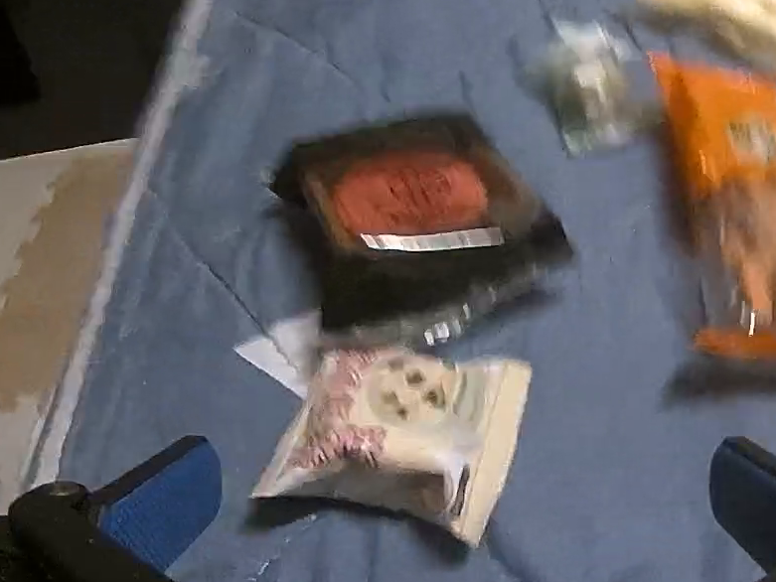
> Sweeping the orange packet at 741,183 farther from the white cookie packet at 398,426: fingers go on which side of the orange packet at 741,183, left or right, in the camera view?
left
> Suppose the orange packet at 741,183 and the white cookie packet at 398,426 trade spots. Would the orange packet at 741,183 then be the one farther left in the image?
yes
